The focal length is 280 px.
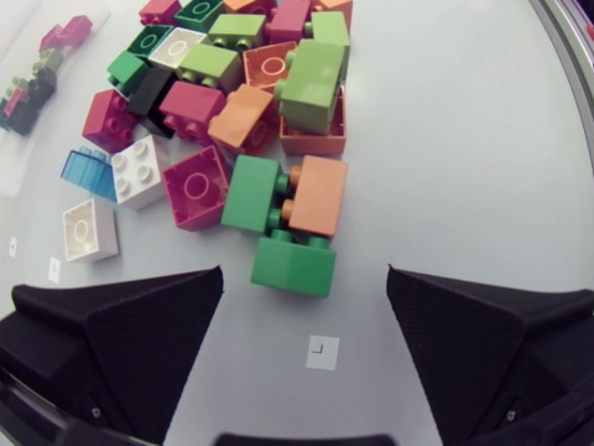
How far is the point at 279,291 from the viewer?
0.456 ft

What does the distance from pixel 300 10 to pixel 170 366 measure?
182 mm

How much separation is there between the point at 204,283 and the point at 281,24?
14.0 cm

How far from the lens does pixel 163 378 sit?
0.065 m

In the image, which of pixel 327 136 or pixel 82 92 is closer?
pixel 327 136

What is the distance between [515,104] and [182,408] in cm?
30.0

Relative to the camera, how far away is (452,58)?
0.153 metres

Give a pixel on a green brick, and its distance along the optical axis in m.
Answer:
(293, 263), 0.109 m

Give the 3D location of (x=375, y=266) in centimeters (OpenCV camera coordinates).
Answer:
(4.0, 2.3, 13.7)

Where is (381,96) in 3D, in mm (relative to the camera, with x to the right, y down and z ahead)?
(51, -76, 152)

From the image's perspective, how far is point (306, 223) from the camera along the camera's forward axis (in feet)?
0.366

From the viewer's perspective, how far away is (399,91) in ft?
0.497

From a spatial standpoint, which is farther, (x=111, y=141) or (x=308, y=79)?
(x=111, y=141)

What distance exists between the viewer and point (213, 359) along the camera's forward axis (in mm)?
135

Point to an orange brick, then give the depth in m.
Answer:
(318, 196), 0.113 m

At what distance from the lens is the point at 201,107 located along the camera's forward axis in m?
0.124

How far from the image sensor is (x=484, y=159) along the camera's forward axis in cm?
14.1

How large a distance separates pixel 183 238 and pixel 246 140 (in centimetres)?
6.5
